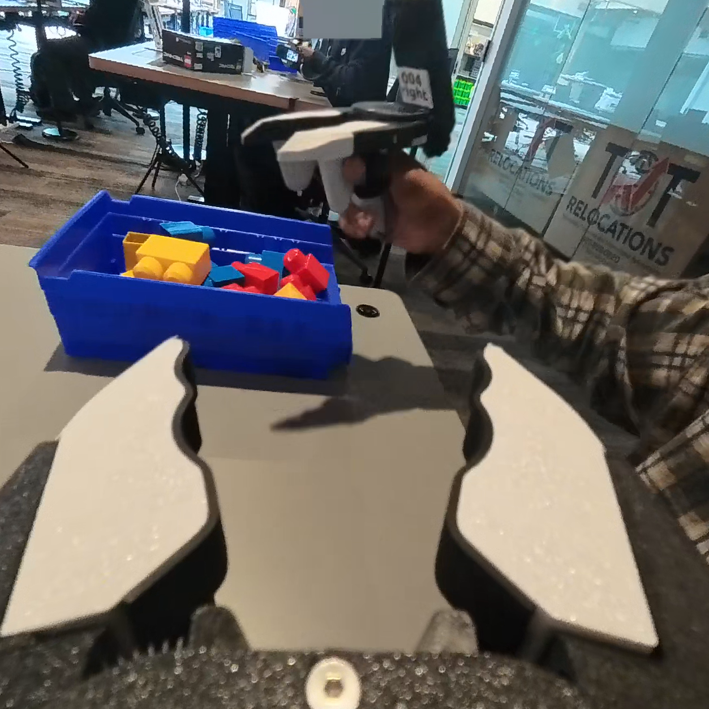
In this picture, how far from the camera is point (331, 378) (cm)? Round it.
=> About 51 centimetres.
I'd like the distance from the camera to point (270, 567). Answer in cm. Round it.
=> Looks like 31 centimetres.
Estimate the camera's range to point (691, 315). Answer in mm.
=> I'd estimate 406 millimetres.
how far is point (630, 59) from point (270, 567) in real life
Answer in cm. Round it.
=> They're about 314 centimetres apart.
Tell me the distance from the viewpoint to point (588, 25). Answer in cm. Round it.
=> Roughly 282 centimetres.
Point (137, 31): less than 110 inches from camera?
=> no
